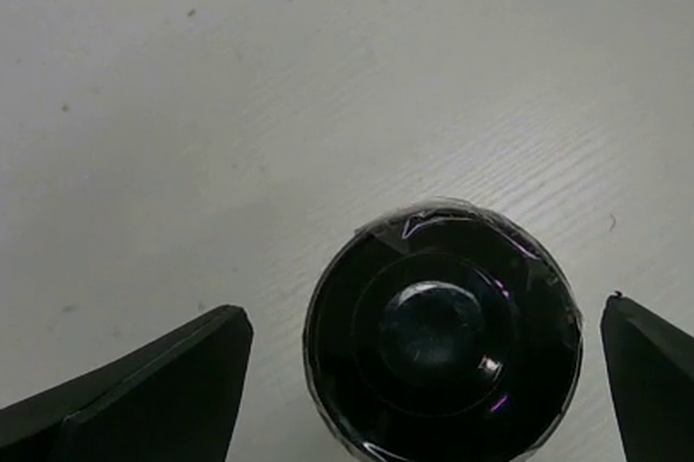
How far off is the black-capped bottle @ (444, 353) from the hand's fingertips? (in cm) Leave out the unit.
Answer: 2.2
